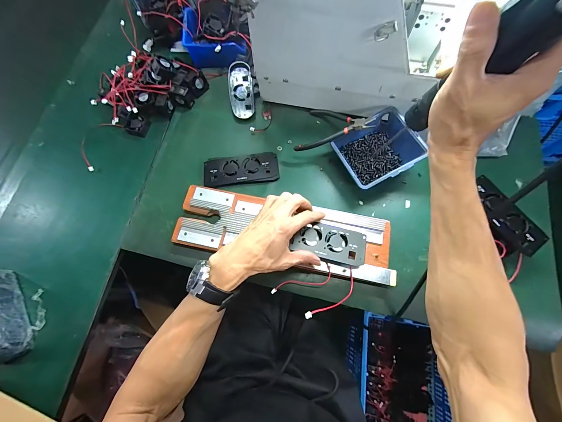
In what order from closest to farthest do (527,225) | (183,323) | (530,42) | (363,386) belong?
(530,42), (183,323), (527,225), (363,386)

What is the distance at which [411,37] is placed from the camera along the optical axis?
41.3cm

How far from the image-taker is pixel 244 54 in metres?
0.55

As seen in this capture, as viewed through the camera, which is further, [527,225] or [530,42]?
[527,225]

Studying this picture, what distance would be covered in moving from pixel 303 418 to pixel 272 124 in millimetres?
532

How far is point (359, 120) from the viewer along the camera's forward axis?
0.46 metres

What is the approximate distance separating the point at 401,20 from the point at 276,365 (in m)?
0.58

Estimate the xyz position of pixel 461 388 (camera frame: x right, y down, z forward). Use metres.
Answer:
(0.190, 0.186, 0.262)

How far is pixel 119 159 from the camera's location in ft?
1.69

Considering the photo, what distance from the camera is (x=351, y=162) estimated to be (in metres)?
0.49

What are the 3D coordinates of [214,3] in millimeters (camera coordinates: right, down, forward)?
(-135, -421, 508)

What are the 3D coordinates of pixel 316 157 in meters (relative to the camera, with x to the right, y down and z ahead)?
(0.072, -0.109, 0.507)

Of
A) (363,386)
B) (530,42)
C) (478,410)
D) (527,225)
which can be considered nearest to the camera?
(530,42)

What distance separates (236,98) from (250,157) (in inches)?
5.63

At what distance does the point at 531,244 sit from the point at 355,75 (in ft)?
1.31

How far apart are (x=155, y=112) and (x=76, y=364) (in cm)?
48.0

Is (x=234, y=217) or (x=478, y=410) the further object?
(x=234, y=217)

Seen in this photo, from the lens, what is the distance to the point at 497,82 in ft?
0.70

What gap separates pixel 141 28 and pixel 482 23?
683 millimetres

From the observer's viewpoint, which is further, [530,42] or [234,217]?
[234,217]

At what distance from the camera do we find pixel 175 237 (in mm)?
440

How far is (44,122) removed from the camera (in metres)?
0.55

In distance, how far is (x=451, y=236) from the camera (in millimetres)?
273
